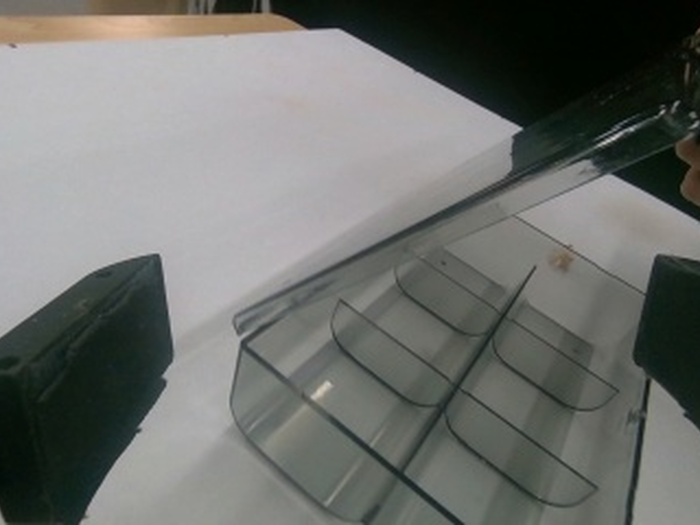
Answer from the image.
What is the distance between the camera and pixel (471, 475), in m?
0.185 m or so.

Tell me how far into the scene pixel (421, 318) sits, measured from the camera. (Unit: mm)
The depth is 246 mm.

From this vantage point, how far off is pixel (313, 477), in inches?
Roughly 6.5 in from the viewpoint.

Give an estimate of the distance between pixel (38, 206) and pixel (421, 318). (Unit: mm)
About 195 mm apart.

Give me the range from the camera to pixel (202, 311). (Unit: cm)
Pixel (202, 311) sits about 20.9 cm away.

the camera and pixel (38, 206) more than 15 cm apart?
yes

